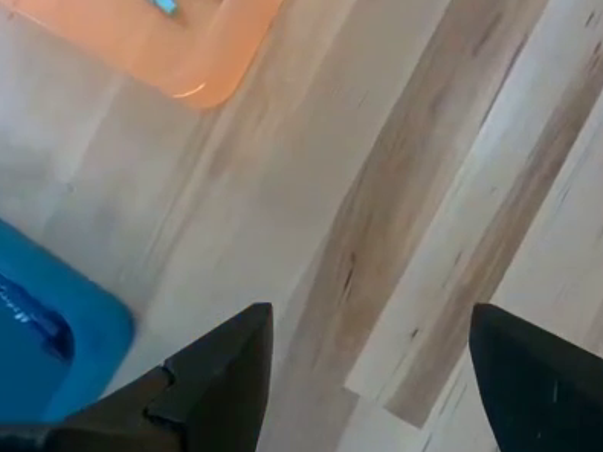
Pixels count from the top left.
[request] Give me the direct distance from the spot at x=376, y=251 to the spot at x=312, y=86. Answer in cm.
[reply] 9.1 centimetres
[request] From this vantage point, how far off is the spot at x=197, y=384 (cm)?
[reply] 6.9 centimetres
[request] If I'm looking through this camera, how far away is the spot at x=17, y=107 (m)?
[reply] 0.281 metres
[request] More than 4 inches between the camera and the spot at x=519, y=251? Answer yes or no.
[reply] yes
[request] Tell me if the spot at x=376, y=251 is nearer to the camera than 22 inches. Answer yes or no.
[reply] yes
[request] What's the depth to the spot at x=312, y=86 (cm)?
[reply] 25.9 centimetres
